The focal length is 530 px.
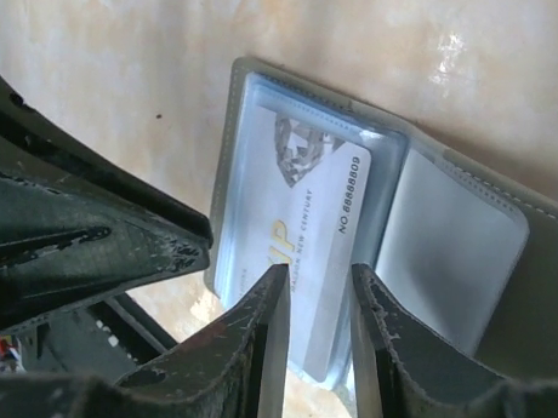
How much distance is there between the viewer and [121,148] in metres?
0.290

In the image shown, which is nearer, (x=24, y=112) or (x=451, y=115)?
(x=451, y=115)

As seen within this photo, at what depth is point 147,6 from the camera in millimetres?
251

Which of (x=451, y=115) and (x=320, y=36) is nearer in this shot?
(x=451, y=115)

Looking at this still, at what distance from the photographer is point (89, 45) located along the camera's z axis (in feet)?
0.983

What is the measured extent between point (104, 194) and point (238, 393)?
0.384ft

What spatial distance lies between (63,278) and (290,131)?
0.092 meters

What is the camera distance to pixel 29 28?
359mm

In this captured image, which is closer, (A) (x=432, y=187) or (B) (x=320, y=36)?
(A) (x=432, y=187)

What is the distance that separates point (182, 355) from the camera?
8.6cm

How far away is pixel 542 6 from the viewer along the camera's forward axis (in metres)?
0.121

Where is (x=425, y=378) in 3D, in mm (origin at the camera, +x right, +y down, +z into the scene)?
(20, 23, 71)

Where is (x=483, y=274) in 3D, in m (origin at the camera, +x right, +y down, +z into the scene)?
(0.054, 0.017, 0.133)

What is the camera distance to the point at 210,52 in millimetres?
221

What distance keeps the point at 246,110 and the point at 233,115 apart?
25 mm

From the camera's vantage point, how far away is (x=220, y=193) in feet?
0.753

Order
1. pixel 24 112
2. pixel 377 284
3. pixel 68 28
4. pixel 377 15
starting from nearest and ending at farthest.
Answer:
1. pixel 377 284
2. pixel 377 15
3. pixel 24 112
4. pixel 68 28

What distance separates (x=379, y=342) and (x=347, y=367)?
3.90 inches

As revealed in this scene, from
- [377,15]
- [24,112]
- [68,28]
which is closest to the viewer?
[377,15]

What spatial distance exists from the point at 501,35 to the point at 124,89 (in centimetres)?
20.3

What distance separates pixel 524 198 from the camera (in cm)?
13.0

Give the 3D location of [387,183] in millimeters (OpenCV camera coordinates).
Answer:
(32, -7, 151)

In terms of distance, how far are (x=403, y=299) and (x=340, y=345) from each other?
0.033 meters
